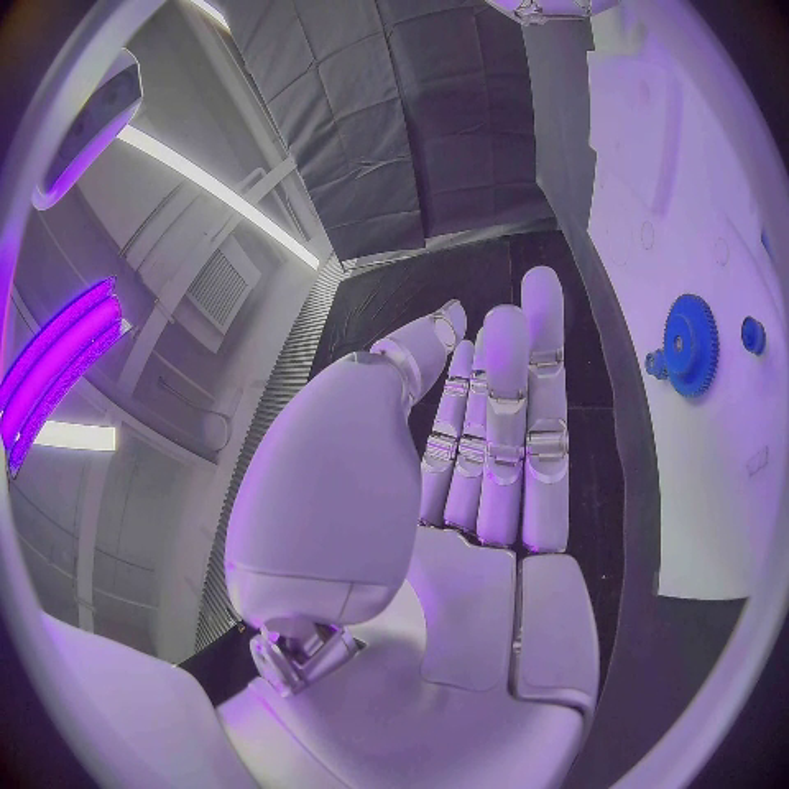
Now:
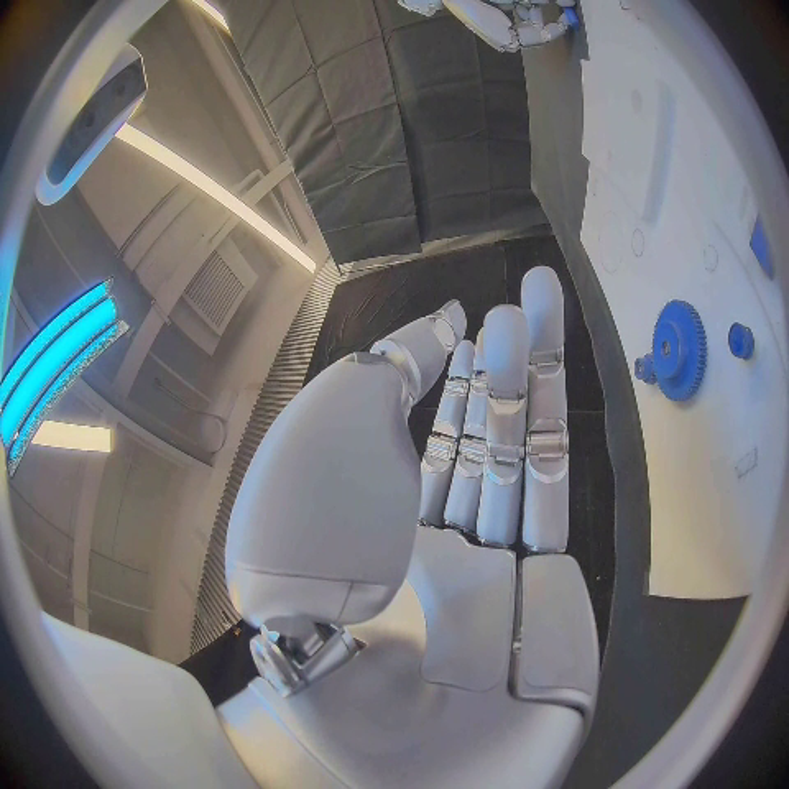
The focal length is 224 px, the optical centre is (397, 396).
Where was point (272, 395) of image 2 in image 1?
[275, 392]
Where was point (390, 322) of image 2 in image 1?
[394, 319]
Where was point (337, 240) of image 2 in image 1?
[340, 237]
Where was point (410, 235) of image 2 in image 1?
[413, 231]
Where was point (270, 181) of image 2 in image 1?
[272, 179]
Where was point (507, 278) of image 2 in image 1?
[511, 274]
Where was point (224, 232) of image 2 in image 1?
[227, 230]
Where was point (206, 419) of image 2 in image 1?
[210, 417]
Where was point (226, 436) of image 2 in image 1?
[230, 434]
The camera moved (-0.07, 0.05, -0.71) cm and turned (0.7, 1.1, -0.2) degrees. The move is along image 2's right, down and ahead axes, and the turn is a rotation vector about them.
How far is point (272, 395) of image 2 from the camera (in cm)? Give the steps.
Match in image 1: (275, 392)
Lens distortion: too large to triangulate
Depth: about 133.0 cm
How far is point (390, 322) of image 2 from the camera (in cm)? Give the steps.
Match in image 1: (394, 319)
Lens distortion: too large to triangulate
Depth: about 107.1 cm
